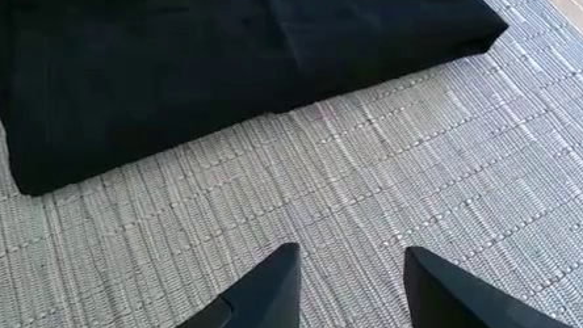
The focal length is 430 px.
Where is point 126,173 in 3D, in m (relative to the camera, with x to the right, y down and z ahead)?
(-0.071, 0.004, 0.188)

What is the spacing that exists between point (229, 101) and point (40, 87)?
0.269 ft

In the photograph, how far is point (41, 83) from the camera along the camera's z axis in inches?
7.61

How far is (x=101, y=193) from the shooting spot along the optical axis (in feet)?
0.60

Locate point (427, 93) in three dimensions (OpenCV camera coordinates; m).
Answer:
(0.068, -0.035, 0.212)

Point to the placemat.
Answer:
(422, 177)

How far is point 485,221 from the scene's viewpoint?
0.580 ft

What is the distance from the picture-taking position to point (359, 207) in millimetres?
180

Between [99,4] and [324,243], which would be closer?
[324,243]

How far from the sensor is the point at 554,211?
179 mm

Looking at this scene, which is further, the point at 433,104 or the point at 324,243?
the point at 433,104

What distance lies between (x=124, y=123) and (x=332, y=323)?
119 millimetres

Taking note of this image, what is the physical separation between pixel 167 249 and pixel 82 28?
11.9 centimetres

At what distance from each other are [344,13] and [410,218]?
0.348 ft

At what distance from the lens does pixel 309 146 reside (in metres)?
0.20

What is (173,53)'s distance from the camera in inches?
8.01

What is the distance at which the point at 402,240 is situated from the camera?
172 mm
